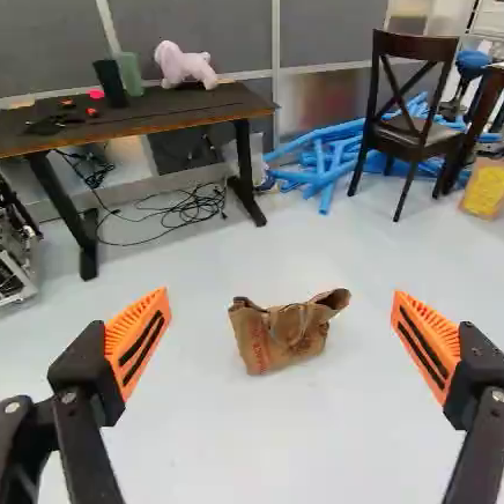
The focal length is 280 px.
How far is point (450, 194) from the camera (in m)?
1.856
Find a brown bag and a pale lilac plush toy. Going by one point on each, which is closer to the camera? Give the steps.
Brown bag: at (276, 336), depth ≈ 88.5 cm
Pale lilac plush toy: at (179, 65), depth ≈ 131.3 cm
Depths: 88.5 < 131.3
Answer: brown bag
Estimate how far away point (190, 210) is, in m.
1.706
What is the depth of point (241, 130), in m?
1.376
